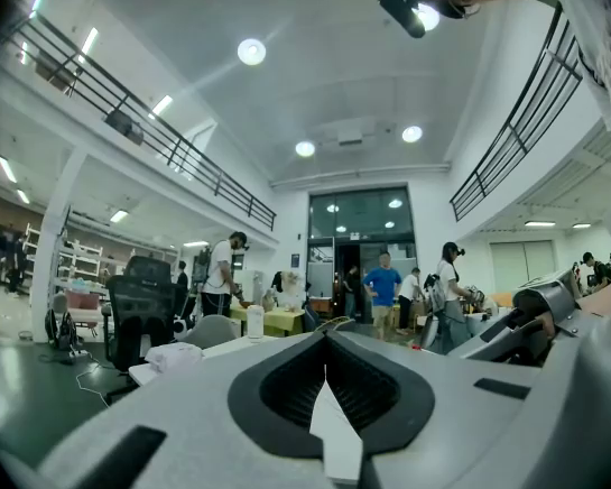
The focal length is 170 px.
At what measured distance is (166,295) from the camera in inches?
41.16

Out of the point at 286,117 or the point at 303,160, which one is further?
the point at 303,160

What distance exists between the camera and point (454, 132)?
11.450 ft

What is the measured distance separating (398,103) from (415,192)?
2945mm

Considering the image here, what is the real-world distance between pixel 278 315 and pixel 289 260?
416.3 cm

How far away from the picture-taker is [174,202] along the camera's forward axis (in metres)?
2.888

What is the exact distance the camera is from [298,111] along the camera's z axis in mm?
4028

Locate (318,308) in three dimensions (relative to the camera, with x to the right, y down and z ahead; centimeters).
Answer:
(40.3, 200.9, 505.1)

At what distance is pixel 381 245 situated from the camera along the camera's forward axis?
5.407m

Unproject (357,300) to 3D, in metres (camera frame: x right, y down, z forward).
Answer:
(1.699, 1.853, 5.304)

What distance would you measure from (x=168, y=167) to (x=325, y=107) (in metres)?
3.998

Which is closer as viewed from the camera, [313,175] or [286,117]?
[286,117]

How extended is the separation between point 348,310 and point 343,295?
0.516 meters

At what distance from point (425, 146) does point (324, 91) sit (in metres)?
3.605

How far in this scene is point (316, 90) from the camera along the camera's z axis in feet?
11.184

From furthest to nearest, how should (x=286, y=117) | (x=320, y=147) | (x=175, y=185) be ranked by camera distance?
(x=320, y=147), (x=286, y=117), (x=175, y=185)

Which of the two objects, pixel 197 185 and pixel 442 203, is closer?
pixel 197 185

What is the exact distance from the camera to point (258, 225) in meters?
5.262

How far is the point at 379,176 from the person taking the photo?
5.583 metres

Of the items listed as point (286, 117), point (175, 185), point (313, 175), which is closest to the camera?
point (175, 185)

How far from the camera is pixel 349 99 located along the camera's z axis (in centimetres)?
354.2

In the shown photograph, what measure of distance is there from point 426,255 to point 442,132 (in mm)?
3881

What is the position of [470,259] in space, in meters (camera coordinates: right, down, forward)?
(5.019, 0.446, 3.846)
